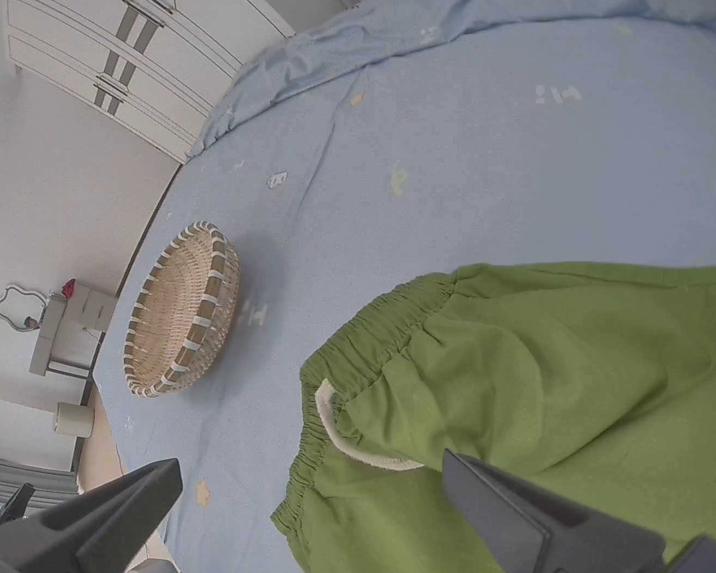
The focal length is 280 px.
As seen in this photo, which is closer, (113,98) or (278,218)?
(278,218)

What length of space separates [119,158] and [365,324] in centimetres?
295.2

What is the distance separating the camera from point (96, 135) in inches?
63.59

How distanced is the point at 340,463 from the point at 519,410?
131 mm

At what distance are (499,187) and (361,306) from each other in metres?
0.165

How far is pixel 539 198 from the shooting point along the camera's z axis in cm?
21.7

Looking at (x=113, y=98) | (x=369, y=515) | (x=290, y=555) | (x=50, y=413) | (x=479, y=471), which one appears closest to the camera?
(x=479, y=471)

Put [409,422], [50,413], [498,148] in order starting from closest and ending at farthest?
1. [409,422]
2. [498,148]
3. [50,413]

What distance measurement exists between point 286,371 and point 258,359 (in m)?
0.048

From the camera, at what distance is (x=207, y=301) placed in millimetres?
268

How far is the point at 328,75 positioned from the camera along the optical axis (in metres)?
0.532

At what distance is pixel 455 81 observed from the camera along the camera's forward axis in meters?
0.331

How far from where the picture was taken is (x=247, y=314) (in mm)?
337

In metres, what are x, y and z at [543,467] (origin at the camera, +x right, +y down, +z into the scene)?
(0.086, 0.075, 0.100)

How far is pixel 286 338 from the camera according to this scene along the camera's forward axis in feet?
0.949

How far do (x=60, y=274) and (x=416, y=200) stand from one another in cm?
315.4

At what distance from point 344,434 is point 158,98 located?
200.3 cm

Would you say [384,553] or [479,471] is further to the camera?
[384,553]

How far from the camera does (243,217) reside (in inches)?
18.28

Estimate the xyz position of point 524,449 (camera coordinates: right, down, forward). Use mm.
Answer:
(74, 65, 101)

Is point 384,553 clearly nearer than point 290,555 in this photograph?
Yes

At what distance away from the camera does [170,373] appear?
0.824 ft

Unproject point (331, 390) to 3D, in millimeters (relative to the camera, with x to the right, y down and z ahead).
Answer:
(-13, 52, 136)
